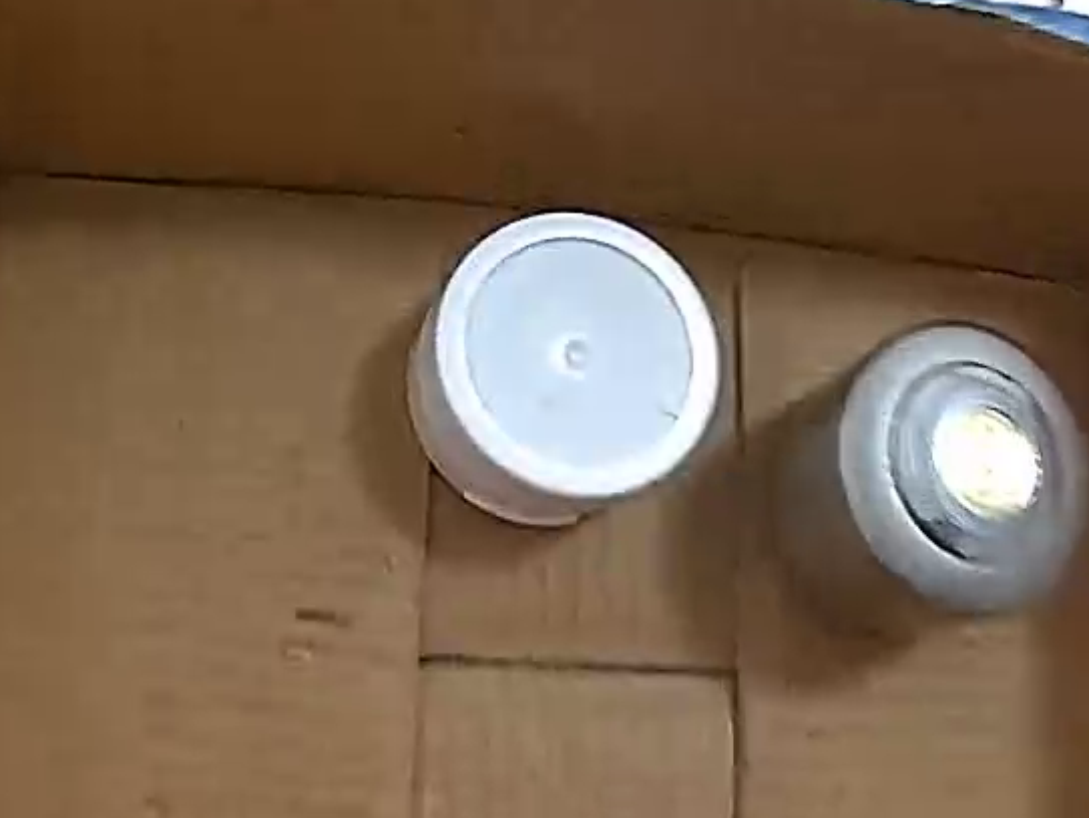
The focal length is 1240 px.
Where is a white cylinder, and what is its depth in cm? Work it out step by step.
Position in the image: (561, 360)
Opposite edges: (500, 229), (618, 500)
Size in the image = √((618 - 500)² + (500 - 229)²) = 296 px
Physical size ≈ 6.5 cm
Depth = focal length × physical size / size in the image = 1240 × 6.5 / 296 = 27.2 cm
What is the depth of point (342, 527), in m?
0.292
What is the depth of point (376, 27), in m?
0.239
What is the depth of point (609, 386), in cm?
26.8
